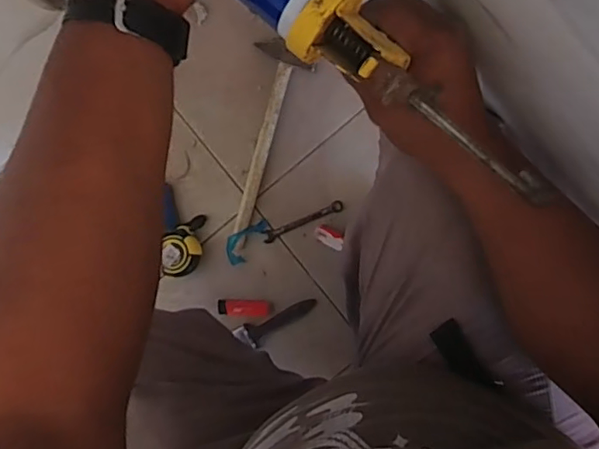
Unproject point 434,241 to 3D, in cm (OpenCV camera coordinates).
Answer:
(11.2, 1.4, 44.7)

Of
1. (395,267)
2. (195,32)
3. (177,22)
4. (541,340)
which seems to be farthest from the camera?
(195,32)

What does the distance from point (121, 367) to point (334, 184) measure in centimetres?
60.0

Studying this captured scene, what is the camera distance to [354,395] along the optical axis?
41.1 centimetres

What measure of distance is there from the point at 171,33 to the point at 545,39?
21.4 centimetres

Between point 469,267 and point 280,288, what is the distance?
1.659 feet

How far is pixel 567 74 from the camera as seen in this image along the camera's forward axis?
290 mm

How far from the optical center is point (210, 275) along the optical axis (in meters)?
0.919

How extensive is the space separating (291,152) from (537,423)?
22.92 inches

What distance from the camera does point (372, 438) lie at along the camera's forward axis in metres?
0.366

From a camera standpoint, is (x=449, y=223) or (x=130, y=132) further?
(x=449, y=223)

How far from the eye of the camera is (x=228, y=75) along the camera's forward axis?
906mm

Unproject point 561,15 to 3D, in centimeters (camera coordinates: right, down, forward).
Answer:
(12.5, -10.0, 25.4)

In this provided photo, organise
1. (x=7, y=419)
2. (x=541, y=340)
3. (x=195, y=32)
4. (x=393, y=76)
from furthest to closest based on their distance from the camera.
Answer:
1. (x=195, y=32)
2. (x=541, y=340)
3. (x=393, y=76)
4. (x=7, y=419)

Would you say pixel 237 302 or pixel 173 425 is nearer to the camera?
pixel 173 425

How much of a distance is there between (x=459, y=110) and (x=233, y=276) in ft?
1.995

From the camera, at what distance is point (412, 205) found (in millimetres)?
457

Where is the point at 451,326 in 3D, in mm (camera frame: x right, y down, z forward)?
(129, 87, 460)

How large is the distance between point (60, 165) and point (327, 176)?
0.603 metres

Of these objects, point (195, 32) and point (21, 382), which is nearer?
point (21, 382)

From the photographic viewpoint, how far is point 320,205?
88.6 centimetres

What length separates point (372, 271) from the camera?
1.696 ft

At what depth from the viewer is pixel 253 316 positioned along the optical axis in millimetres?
911
